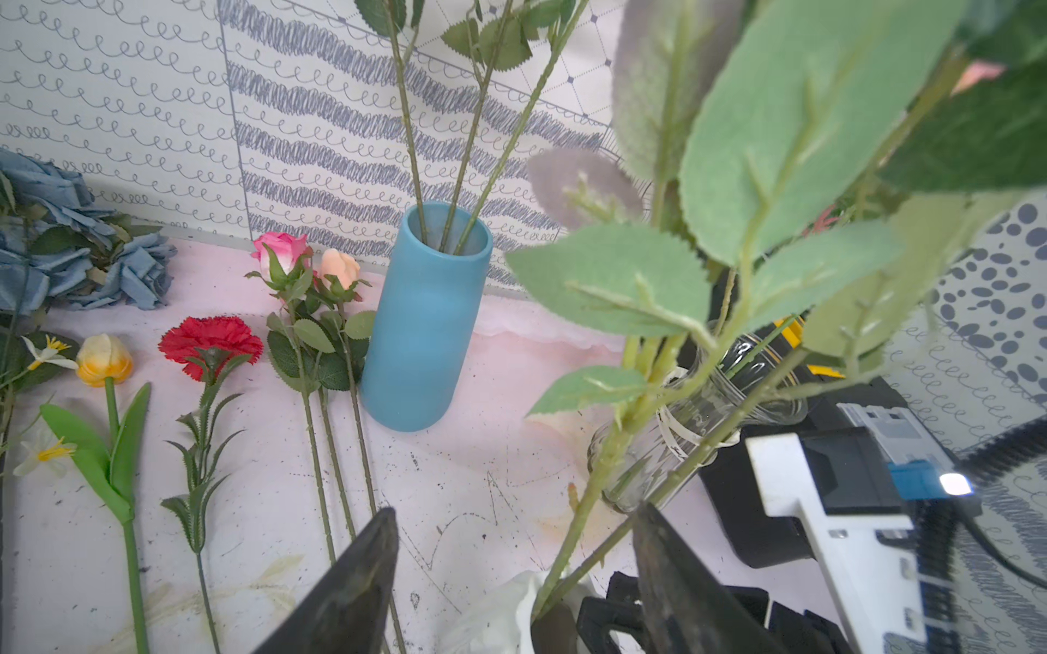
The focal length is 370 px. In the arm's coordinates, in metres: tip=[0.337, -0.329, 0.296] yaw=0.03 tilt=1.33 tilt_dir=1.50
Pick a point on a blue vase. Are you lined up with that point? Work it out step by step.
Blue vase: at (434, 282)
Going straight down, the gripper lands: below the image
Gap right in the image ~ -0.034 m
Gap up in the image ~ 0.177 m
Image right, in the arm's axes = (cos(yaw), sin(yaw)) = (cos(0.03), sin(0.03)) = (1.000, 0.030)
Image up, in the arm's axes = (-sin(yaw), cos(yaw)) = (-0.030, 1.000)
Move = gap right * image right + gap up * image up = -0.034 * (1.000, 0.030) + 0.177 * (-0.030, 1.000) = (-0.039, 0.176) m
Goal = tip + move = (0.337, -0.329) + (-0.039, 0.176) = (0.298, -0.153) m
Length of the move = sqrt((-0.039)**2 + 0.176**2) = 0.180 m
Lined up (within 0.02 m)? 0.180 >= 0.02, so no
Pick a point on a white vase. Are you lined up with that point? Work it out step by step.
White vase: at (492, 628)
Going straight down, the gripper lands: below the image
Gap right in the image ~ 0.033 m
Gap up in the image ~ 0.002 m
Image right, in the arm's axes = (cos(yaw), sin(yaw)) = (cos(0.03), sin(0.03)) = (1.000, 0.030)
Image up, in the arm's axes = (-sin(yaw), cos(yaw)) = (-0.030, 1.000)
Move = gap right * image right + gap up * image up = 0.033 * (1.000, 0.030) + 0.002 * (-0.030, 1.000) = (0.033, 0.003) m
Goal = tip + move = (0.337, -0.329) + (0.033, 0.003) = (0.370, -0.326) m
Length of the move = sqrt(0.033**2 + 0.003**2) = 0.033 m
Lined up (within 0.02 m)? 0.033 >= 0.02, so no
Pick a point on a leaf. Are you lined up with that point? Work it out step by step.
Leaf: at (823, 73)
Going straight down, the gripper lands: below the image
Gap right in the image ~ 0.008 m
Gap up in the image ~ 0.021 m
Image right, in the arm's axes = (cos(yaw), sin(yaw)) = (cos(0.03), sin(0.03)) = (1.000, 0.030)
Image up, in the arm's axes = (-sin(yaw), cos(yaw)) = (-0.030, 1.000)
Move = gap right * image right + gap up * image up = 0.008 * (1.000, 0.030) + 0.021 * (-0.030, 1.000) = (0.007, 0.021) m
Goal = tip + move = (0.337, -0.329) + (0.007, 0.021) = (0.344, -0.308) m
Length of the move = sqrt(0.007**2 + 0.021**2) = 0.022 m
Lined up (within 0.02 m)? 0.022 >= 0.02, so no
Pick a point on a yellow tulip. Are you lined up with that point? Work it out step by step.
Yellow tulip: at (103, 359)
Going straight down, the gripper lands: below the image
Gap right in the image ~ -0.276 m
Gap up in the image ~ 0.171 m
Image right, in the arm's axes = (cos(yaw), sin(yaw)) = (cos(0.03), sin(0.03)) = (1.000, 0.030)
Image up, in the arm's axes = (-sin(yaw), cos(yaw)) = (-0.030, 1.000)
Move = gap right * image right + gap up * image up = -0.276 * (1.000, 0.030) + 0.171 * (-0.030, 1.000) = (-0.281, 0.163) m
Goal = tip + move = (0.337, -0.329) + (-0.281, 0.163) = (0.056, -0.166) m
Length of the move = sqrt((-0.281)**2 + 0.163**2) = 0.325 m
Lined up (within 0.02 m)? 0.325 >= 0.02, so no
